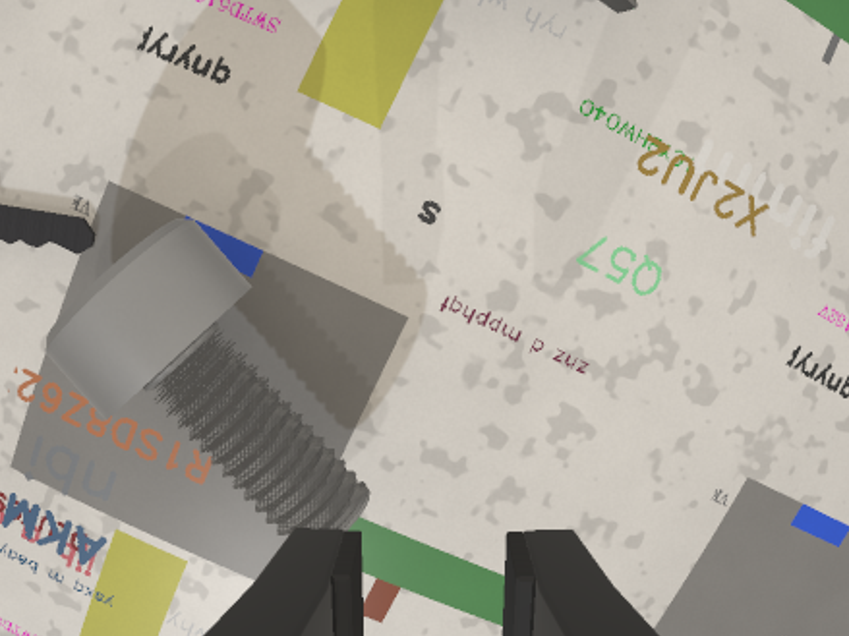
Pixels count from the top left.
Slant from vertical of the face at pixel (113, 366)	78°
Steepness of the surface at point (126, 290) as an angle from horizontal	21°
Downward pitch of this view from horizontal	79°
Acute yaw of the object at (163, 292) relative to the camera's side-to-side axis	50°
